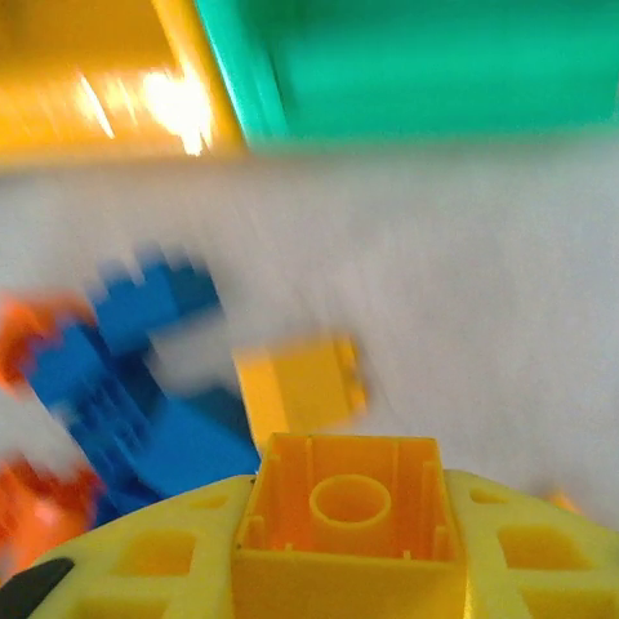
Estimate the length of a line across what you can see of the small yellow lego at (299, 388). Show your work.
True size ≈ 4.0 cm
Edge pixels: (243, 401), (357, 376)
Apparent size = √((357 - 243)² + (401 - 376)²) = 117 px
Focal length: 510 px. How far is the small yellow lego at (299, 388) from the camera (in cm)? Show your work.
Depth = focal length · true size / apparent size = 510 · 4.0 / 117 = 17.4 cm
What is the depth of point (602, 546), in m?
0.064
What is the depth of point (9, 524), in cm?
21.4
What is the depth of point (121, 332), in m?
0.172
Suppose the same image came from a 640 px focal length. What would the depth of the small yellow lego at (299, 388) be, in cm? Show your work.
Depth = focal length · true size / apparent size = 640 · 4.0 / 117 = 21.9 cm
